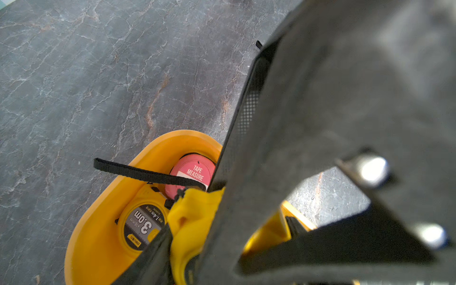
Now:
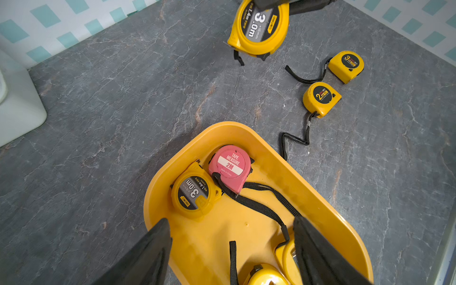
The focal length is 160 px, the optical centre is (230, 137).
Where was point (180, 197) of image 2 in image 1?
[127, 235]
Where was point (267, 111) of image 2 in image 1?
[237, 103]
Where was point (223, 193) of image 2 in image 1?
hidden
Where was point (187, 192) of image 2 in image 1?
[136, 227]
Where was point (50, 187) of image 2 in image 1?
out of view
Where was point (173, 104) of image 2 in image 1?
[116, 106]
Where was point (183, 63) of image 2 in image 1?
[125, 48]
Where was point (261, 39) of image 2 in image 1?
moved
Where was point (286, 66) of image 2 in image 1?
[257, 42]
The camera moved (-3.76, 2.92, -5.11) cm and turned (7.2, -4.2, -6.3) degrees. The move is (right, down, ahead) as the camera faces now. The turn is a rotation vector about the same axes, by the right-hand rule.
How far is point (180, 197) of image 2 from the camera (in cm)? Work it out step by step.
Match in image 1: (127, 235)
Lens distortion: small, but non-square pixels can throw off triangulation
Depth by eye ≈ 20.7 cm
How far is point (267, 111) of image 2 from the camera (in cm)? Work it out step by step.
Match in image 1: (237, 103)
Lens distortion: small
Without the rotation = (237, 103) rotated by (-7.2, 4.2, 6.3) degrees = (251, 125)
Parallax in x = 251 − 267 = -16 px
Pixels from centre = 251 − 230 = 21 px
Depth = (focal length × move right − pixels from centre × move ahead) / parallax = (160 × (-3.76) − 21 × (-5.11)) / (-16) = (-601.6 − (-107.31)) / (-16) = -494.29 / (-16) = 30.9 cm
